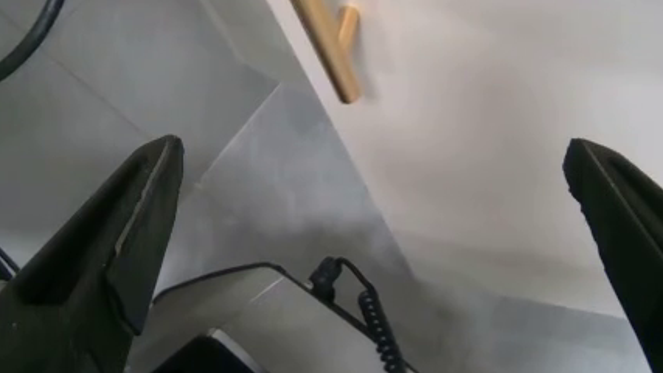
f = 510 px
Q: How far do you reckon pixel x=79, y=70 is from pixel x=78, y=137, in inches? Roughly is fine. Spell it out.
A: Four inches
Q: How far are pixel x=510, y=345 and pixel x=39, y=101 from each other, in inches? Roughly is fine. Spell it out.
A: Twenty-seven inches
Q: Need depth of pixel x=79, y=70 from the camera. (in inches) Roughly is fine. Spell it out.
A: Twenty-six inches
Q: Pixel x=78, y=137 — depth, in inches? Roughly is fine. Spell it out.
A: Twenty-nine inches
Q: What is the depth value of pixel x=103, y=109, in inches? Roughly is fine. Spell it out.
A: Twenty-nine inches
Q: Measure pixel x=593, y=334 to pixel x=188, y=25, straight line. (in inches) Roughly is fine. Spell it out.
A: Twenty-seven inches
Q: What's the distance from my viewpoint to pixel x=593, y=334, in inches? Roughly is fine. Spell it out.
A: Twenty-five inches
